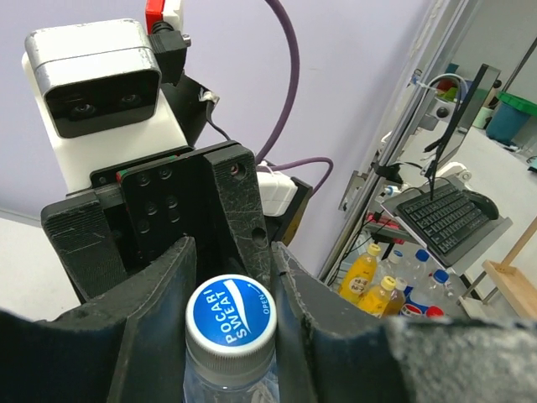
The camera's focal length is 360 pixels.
Jaw opening for the blue label at [232, 308]? No need to be exact.

0.02 m.

Between the blue label at [232, 308] and the bottle cap at [388, 283], which is nearer the lens?
[A] the bottle cap [B] the blue label

[B] the blue label

